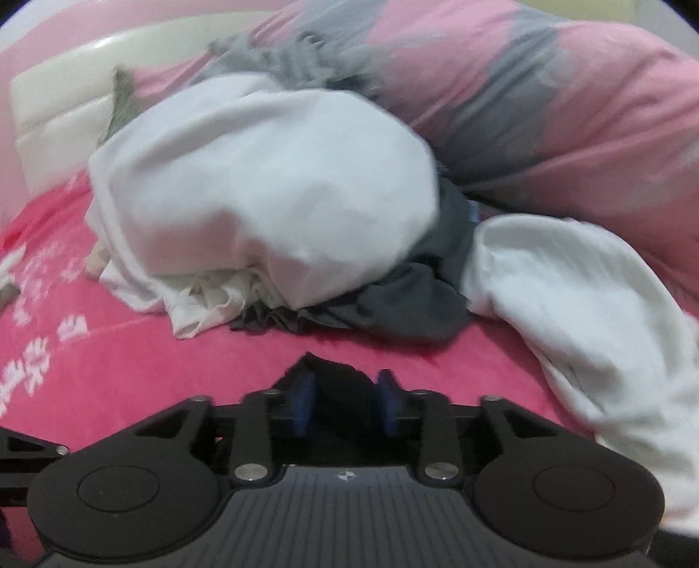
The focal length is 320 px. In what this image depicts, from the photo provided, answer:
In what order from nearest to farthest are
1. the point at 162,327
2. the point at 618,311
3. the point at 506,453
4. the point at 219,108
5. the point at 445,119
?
the point at 506,453 → the point at 618,311 → the point at 219,108 → the point at 162,327 → the point at 445,119

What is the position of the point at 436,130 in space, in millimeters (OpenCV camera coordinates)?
(96, -182, 308)

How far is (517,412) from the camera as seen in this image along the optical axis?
8.2 cm

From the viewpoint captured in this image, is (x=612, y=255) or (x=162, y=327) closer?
(x=612, y=255)

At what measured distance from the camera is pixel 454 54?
25.3 centimetres

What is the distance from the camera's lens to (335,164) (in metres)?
0.193

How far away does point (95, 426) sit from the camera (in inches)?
5.97

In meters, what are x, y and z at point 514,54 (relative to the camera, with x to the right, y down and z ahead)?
(0.164, -0.241, 0.221)

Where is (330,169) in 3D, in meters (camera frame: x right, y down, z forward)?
(-0.010, -0.081, 0.192)

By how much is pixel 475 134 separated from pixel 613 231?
0.183 meters

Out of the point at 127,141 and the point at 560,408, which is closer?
the point at 560,408

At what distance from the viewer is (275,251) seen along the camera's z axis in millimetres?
201

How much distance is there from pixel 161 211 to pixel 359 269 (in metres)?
0.145

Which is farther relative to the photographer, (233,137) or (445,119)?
(445,119)

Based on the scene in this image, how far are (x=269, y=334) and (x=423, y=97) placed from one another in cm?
28.2

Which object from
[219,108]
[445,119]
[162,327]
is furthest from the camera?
[445,119]

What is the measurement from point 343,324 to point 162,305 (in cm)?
15.0

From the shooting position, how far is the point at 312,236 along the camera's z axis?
19.6cm

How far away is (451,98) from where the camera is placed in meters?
0.277

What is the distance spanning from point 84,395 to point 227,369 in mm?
114

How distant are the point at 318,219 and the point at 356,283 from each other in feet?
0.163

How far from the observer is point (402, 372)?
200mm

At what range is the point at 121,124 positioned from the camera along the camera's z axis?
1.701ft
